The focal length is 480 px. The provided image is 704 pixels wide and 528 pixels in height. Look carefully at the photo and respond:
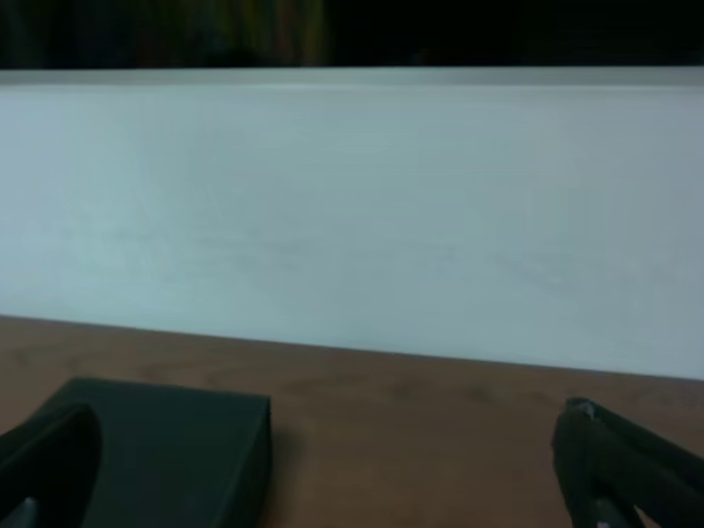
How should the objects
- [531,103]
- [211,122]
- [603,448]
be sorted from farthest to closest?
1. [211,122]
2. [531,103]
3. [603,448]

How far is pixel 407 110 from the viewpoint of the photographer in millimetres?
579

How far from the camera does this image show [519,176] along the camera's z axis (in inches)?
23.21

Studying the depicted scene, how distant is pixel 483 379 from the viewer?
2.054ft

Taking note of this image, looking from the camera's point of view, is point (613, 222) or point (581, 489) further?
point (613, 222)

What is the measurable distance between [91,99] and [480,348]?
2.072 feet

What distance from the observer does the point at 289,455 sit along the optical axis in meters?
0.482

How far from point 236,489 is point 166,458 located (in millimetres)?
64

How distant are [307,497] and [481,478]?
169 millimetres

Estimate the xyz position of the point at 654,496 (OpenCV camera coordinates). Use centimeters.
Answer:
(4.2, 3.2, 6.8)

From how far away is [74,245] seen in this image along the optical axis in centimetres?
69.6

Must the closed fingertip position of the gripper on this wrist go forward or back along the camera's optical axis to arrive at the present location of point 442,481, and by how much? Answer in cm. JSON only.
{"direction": "forward", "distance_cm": 36.6}

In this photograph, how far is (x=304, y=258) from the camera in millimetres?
657

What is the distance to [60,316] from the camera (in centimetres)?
74.0

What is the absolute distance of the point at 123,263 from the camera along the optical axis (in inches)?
27.36

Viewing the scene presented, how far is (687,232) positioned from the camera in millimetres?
590

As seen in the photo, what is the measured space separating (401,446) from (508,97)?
410 millimetres

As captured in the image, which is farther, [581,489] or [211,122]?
[211,122]

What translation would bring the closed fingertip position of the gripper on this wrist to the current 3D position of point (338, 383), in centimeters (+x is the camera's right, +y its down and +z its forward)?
(-1.2, 11.6, 50.8)

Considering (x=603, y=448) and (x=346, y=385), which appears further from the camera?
(x=346, y=385)

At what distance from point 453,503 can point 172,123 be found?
21.75 inches

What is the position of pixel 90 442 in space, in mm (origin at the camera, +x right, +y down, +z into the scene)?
(-52, 35, 91)

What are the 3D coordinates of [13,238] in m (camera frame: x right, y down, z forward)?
(-0.530, -0.040, 0.706)

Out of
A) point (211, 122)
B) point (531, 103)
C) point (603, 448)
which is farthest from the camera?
point (211, 122)

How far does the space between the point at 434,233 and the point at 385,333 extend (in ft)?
0.524

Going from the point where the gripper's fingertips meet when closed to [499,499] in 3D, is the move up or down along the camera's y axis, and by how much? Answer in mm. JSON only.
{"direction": "down", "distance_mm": 181}

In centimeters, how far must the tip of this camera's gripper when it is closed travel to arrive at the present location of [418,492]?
40.1
